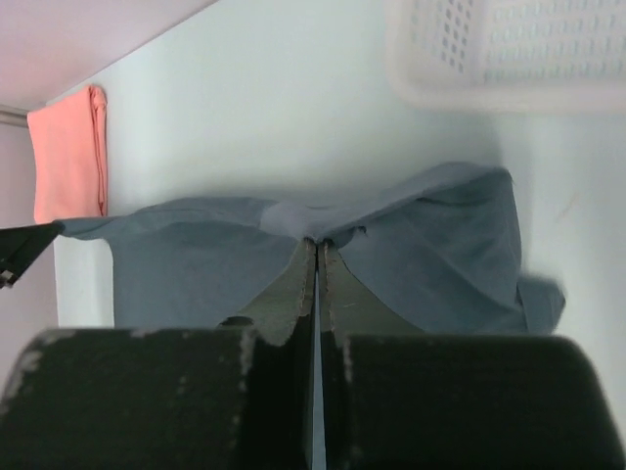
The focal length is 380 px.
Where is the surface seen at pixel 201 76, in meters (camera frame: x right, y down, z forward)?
(-0.167, -0.243, 0.561)

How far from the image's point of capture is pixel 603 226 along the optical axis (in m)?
0.295

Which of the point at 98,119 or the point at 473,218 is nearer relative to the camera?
the point at 473,218

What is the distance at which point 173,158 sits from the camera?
59.3cm

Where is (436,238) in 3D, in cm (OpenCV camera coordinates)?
(11.7, 0.1, 34.6)

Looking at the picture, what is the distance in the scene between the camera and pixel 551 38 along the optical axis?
1.071 ft

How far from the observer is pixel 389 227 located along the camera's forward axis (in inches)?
14.09

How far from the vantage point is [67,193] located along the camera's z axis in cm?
72.6

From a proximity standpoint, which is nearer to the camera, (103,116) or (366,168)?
(366,168)

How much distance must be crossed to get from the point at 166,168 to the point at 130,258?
160 mm

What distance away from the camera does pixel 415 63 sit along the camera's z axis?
0.305 meters

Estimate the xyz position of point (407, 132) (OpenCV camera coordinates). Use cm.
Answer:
(10.2, -11.1, 39.3)

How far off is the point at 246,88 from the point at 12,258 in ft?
1.267

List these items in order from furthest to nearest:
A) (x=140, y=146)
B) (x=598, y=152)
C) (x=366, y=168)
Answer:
(x=140, y=146) > (x=366, y=168) > (x=598, y=152)

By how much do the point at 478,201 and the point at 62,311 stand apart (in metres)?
0.802

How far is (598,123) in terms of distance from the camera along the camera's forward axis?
0.983 feet

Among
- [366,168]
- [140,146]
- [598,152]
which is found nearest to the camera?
[598,152]

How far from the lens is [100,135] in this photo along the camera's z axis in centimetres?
67.7

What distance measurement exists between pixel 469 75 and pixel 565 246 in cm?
17.1

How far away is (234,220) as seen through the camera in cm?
48.9

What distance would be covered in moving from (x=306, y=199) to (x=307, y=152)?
0.059 metres

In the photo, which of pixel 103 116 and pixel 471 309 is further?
pixel 103 116

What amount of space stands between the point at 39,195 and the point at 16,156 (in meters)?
0.107
